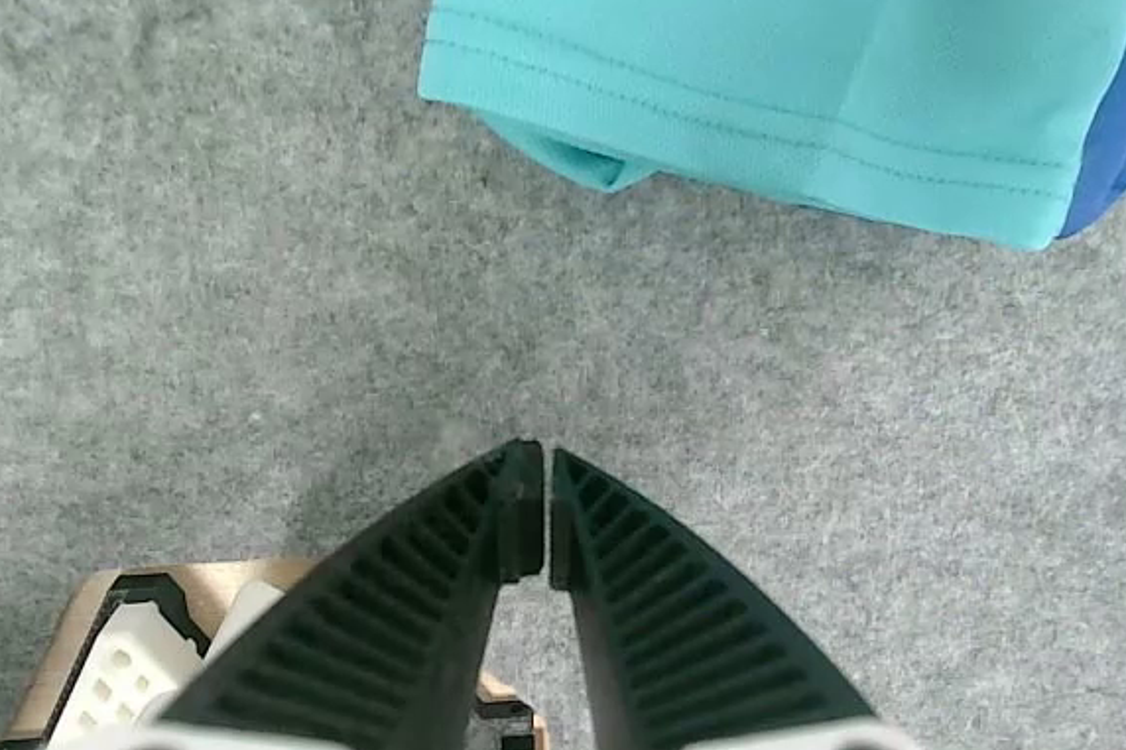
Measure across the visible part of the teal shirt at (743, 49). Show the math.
Real span ≈ 13.9 cm
Endpoints: (426, 49), (1123, 49)
Span in pixels = 1123 − 426 = 697 px
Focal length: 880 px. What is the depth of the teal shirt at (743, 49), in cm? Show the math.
Distance from the camera = focal length × real span / span in pixels = 880 × 13.9 / 697 = 17.5 cm
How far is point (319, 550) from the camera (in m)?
0.247
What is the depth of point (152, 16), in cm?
20.6
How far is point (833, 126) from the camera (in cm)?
18.7
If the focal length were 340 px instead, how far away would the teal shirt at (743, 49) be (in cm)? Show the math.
Distance from the camera = focal length × real span / span in pixels = 340 × 13.9 / 697 = 6.8 cm
